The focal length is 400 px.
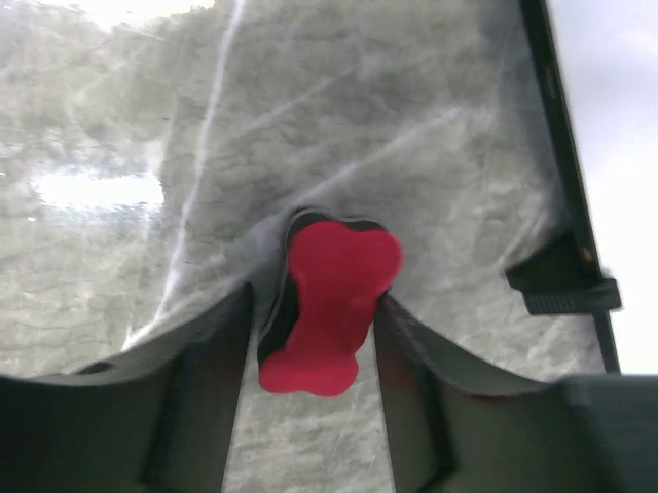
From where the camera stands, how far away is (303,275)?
0.129m

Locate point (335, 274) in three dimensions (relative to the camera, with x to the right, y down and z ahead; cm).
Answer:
(0.3, 0.8, 13.0)

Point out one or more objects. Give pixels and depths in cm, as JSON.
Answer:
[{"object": "eraser", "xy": [330, 302], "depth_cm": 13.4}]

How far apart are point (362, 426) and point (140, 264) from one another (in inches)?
5.20

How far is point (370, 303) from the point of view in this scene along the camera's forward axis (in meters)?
0.138

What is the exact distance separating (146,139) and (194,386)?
79 millimetres

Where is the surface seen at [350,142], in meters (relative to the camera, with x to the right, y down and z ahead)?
(0.008, -0.036, 0.136)

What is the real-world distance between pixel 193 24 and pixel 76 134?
48 mm

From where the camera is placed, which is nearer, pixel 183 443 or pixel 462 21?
pixel 183 443

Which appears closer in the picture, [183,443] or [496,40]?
[183,443]

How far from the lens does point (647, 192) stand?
0.121m

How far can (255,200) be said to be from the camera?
139 mm

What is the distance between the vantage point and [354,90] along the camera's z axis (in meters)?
0.129

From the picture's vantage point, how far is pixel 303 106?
5.04 inches

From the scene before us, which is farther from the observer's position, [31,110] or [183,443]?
[31,110]

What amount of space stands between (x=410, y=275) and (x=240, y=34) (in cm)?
10.7

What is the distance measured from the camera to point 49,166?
121 mm

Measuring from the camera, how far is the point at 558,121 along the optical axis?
0.376 ft
